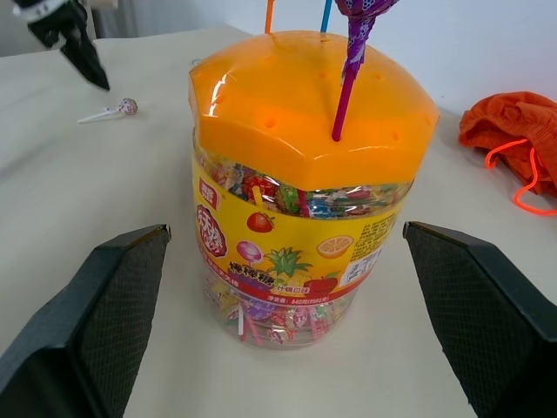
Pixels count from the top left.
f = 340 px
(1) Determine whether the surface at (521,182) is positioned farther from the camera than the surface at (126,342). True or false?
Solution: true
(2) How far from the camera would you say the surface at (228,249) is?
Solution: 214 millimeters
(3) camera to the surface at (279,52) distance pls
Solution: 182 millimeters
